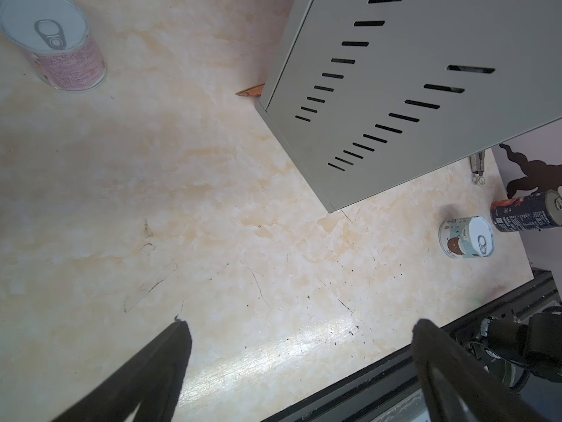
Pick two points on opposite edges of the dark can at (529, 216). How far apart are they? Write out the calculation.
Actual span ≈ 7.0 cm
Edge pixels: (526, 196), (531, 229)
Apparent span = √((531 - 526)² + (229 - 196)²) = 33 px
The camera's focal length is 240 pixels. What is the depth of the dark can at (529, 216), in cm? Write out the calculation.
Distance from the camera = focal length × actual span / apparent span = 240 × 7.0 / 33 = 50.9 cm
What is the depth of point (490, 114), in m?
0.169
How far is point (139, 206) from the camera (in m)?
0.300
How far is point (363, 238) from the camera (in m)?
0.420
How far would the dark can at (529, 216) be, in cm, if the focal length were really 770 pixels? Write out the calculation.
Distance from the camera = focal length × actual span / apparent span = 770 × 7.0 / 33 = 163.3 cm
